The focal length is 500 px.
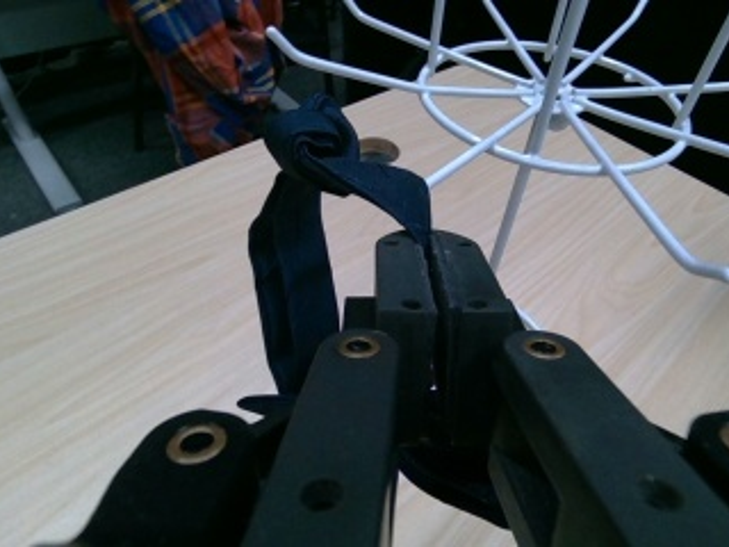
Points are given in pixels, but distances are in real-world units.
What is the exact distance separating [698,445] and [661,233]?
3.19 inches

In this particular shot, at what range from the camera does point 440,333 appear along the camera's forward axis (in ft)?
0.296

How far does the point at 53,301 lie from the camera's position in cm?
36.0

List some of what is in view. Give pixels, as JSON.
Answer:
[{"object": "dark blue band", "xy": [299, 233]}]

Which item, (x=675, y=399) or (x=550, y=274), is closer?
(x=675, y=399)

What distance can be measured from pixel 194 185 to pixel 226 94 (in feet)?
1.980

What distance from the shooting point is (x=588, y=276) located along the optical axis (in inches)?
15.89

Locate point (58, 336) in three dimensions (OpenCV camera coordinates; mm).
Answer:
(-205, 42, 340)

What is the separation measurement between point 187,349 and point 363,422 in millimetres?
303

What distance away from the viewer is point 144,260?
39.1cm

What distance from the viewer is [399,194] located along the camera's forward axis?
0.404ft

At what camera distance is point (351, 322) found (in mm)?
97

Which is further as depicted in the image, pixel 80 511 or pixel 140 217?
pixel 140 217

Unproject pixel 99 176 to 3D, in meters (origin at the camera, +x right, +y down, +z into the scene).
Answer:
(-0.773, -0.283, 1.479)

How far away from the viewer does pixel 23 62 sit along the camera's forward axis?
181.4 cm

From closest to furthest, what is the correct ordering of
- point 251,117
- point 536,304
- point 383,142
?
point 536,304
point 383,142
point 251,117

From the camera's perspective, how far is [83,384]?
1.044 feet
